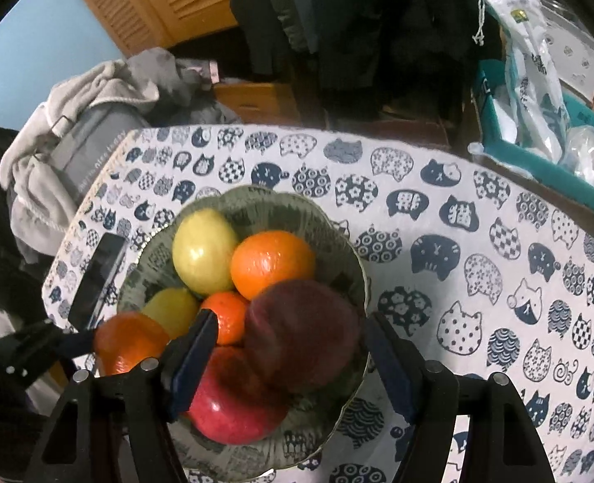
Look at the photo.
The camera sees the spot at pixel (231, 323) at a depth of 17.9 cm.
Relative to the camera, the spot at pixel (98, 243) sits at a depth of 32.3 cm.
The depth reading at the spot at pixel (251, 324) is 13.9 cm.
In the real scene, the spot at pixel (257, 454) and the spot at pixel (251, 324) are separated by 12.7 cm, point to point.
